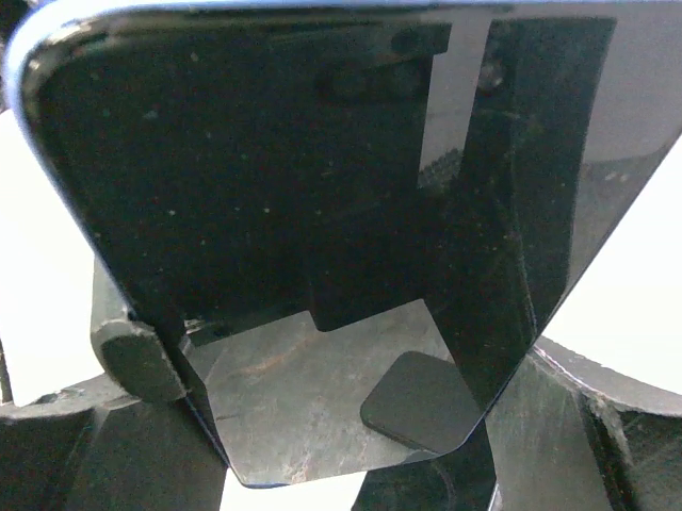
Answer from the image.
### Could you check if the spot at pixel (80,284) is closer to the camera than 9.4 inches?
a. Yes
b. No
b.

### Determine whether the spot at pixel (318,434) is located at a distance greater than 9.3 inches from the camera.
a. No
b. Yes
a.

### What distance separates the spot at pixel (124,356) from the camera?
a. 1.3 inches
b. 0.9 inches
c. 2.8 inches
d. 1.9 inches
c.

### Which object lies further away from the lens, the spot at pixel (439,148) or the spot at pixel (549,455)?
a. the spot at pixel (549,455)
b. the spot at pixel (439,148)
a.

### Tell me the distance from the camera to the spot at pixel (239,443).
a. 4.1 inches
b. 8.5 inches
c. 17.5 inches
a.

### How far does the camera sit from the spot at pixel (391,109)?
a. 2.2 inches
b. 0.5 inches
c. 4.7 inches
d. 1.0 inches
a.

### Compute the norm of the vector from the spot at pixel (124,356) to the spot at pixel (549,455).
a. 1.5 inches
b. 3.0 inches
b.

